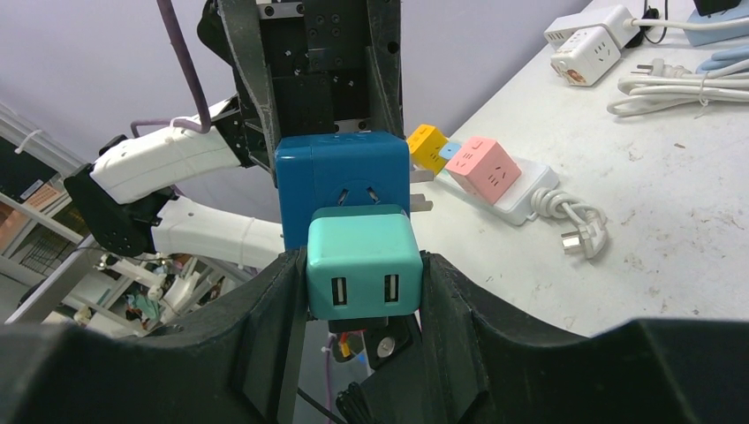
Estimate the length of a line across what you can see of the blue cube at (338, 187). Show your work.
Real span ≈ 5.6 cm
Edges: (279, 194), (409, 179)
Apparent span = √((409 − 279)² + (194 − 179)²) = 131 px
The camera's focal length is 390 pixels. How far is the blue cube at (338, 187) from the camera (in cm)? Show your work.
Depth = focal length × real span / apparent span = 390 × 5.6 / 131 = 16.7 cm
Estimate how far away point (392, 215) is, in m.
0.151
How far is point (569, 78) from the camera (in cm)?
56.5
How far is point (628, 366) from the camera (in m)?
0.035
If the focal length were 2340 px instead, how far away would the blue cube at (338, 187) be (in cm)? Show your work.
Depth = focal length × real span / apparent span = 2340 × 5.6 / 131 = 100.0 cm
